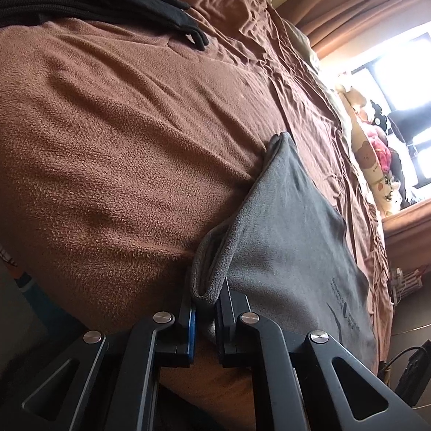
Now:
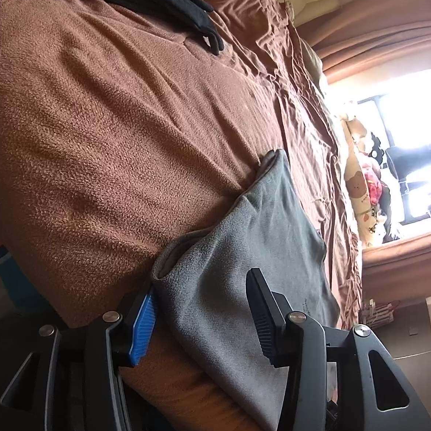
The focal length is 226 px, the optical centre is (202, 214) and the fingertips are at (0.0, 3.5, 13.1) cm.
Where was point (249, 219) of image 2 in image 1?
[266, 206]
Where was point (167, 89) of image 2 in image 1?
[161, 93]
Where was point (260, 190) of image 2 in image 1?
[272, 175]
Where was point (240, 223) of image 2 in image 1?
[257, 211]
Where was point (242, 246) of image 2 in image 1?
[263, 235]
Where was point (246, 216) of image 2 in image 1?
[262, 204]
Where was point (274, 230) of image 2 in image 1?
[291, 213]
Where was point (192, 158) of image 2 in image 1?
[197, 156]
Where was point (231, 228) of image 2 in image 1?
[249, 218]
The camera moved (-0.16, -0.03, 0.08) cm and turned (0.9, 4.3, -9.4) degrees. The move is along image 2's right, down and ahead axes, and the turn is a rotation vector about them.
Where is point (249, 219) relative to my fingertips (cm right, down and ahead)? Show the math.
In image 1: (266, 206)
Lens distortion: small
Without the rotation = (266, 206) rotated by (-0.9, -4.3, 9.4) degrees = (248, 219)
Shift in x = 248 - 249 = -1 px, too small to triangulate
Depth ≈ 19.2 cm
Right of the camera = (x - centre x) × depth / focal length = (249 - 202) × 19.2 / 226 = 4.0 cm
Down from the camera = (y - centre y) × depth / focal length = (219 - 214) × 19.2 / 226 = 0.4 cm
From the fingertips = (right, down, depth) - fingertips = (4.0, 0.4, 19.2) - (0.0, 3.5, 13.1) = (4.0, -3.1, 6.1) cm
Would closing now pinch that exact spot? no
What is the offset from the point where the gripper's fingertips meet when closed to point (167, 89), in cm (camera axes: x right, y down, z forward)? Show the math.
In image 1: (161, 93)
Lens distortion: too large to triangulate
Depth ≈ 17.2 cm
Right of the camera ≈ -3.0 cm
Down from the camera ≈ -10.8 cm
From the fingertips = (right, down, depth) - fingertips = (-3.0, -10.8, 17.2) - (0.0, 3.5, 13.1) = (-3.0, -14.3, 4.1) cm
Would closing now pinch that exact spot? no
